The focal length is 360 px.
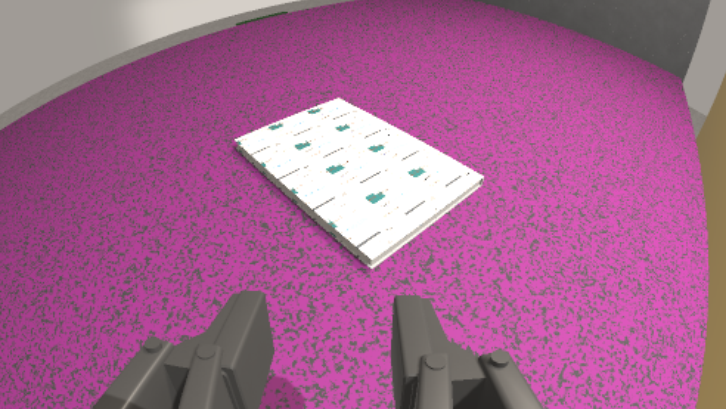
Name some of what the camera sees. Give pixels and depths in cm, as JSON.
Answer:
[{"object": "book", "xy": [359, 176], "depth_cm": 31.5}]

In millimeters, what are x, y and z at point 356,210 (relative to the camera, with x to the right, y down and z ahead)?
(-5, 5, 283)

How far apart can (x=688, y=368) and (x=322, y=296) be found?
287 mm

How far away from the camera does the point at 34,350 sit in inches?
7.00

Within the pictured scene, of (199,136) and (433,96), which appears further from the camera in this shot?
(433,96)

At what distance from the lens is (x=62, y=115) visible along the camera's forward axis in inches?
18.05

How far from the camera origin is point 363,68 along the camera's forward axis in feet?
1.77

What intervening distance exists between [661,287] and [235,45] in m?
0.78

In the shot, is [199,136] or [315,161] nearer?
[315,161]

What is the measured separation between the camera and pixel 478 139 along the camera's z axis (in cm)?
39.0

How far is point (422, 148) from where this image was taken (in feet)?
1.15

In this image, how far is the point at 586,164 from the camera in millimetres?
363

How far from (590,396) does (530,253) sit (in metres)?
0.12

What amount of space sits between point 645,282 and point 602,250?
5.1 centimetres

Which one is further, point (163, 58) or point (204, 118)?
point (163, 58)

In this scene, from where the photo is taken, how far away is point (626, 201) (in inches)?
12.40

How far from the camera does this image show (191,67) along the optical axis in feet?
1.86

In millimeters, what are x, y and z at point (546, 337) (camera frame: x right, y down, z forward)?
(123, 90, 209)
